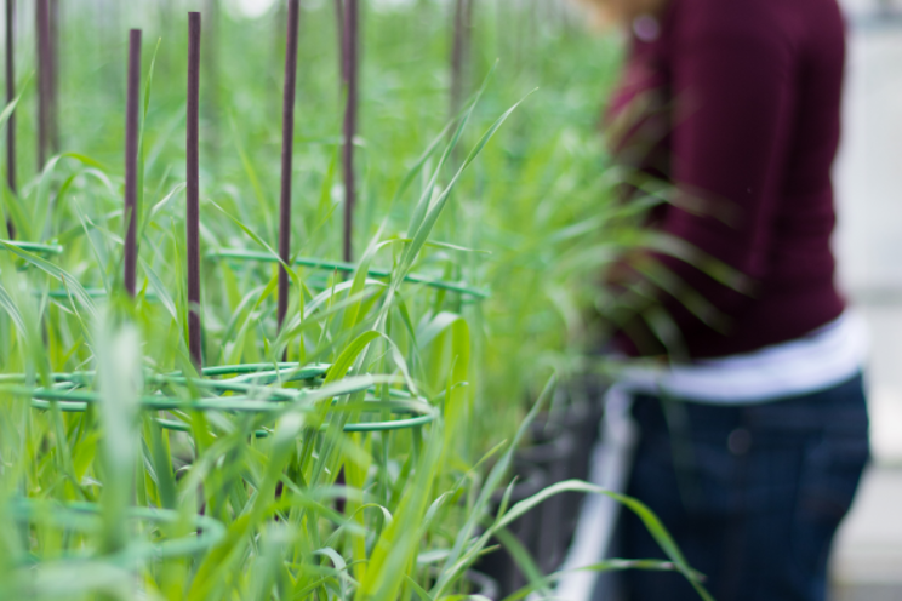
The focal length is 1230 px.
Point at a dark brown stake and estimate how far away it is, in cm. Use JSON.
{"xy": [193, 189], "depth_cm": 83.4}
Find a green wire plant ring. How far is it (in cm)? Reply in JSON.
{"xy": [237, 395], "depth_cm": 84.7}
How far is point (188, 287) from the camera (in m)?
0.846
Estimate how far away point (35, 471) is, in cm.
87.5
